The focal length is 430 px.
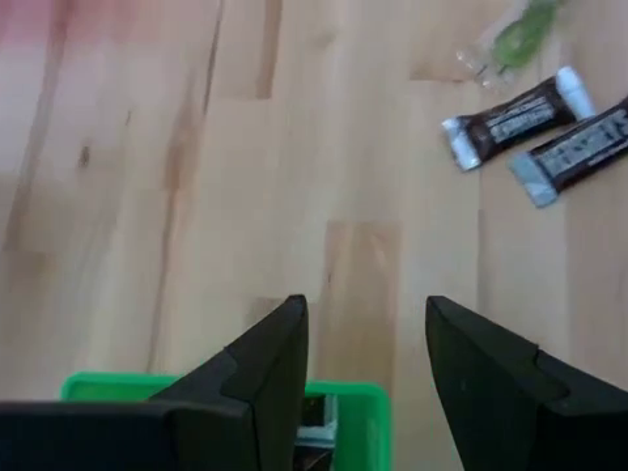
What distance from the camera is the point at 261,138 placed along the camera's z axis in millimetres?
273

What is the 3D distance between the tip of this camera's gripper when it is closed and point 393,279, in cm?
13.3

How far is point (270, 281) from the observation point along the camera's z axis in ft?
0.823

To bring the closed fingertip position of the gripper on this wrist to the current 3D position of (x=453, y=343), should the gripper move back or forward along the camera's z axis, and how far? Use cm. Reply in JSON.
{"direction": "back", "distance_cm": 2.4}

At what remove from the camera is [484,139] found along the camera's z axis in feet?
0.782

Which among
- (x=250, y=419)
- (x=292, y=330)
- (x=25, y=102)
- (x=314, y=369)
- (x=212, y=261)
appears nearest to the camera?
(x=250, y=419)

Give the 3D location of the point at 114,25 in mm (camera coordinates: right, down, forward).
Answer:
(-146, -154, 314)

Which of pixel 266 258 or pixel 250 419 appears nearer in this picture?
pixel 250 419

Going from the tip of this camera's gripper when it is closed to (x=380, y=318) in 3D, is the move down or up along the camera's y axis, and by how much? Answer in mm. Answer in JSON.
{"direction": "down", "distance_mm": 26}

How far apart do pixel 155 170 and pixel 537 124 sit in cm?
23.5

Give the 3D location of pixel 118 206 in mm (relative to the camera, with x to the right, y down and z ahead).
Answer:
(-127, -19, 281)

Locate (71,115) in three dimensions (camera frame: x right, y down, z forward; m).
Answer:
(-0.171, -0.084, 0.303)

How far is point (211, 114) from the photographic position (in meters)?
0.283

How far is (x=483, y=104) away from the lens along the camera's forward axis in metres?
0.251

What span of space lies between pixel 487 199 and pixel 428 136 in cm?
5.1

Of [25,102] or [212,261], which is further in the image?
[25,102]

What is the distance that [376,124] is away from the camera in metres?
0.260

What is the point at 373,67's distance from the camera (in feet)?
0.883

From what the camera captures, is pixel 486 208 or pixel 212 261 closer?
pixel 486 208

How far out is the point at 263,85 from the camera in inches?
11.05

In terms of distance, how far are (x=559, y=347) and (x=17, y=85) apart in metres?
0.399

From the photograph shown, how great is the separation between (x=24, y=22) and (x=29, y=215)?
156 mm

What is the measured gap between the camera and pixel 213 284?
257 millimetres

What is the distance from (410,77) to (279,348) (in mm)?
232

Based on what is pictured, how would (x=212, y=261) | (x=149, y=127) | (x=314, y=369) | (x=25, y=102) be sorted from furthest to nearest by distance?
(x=25, y=102)
(x=149, y=127)
(x=212, y=261)
(x=314, y=369)

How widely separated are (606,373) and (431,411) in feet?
0.298

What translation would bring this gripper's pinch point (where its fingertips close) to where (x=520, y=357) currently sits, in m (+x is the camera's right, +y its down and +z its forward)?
(0.021, 0.001, -0.039)
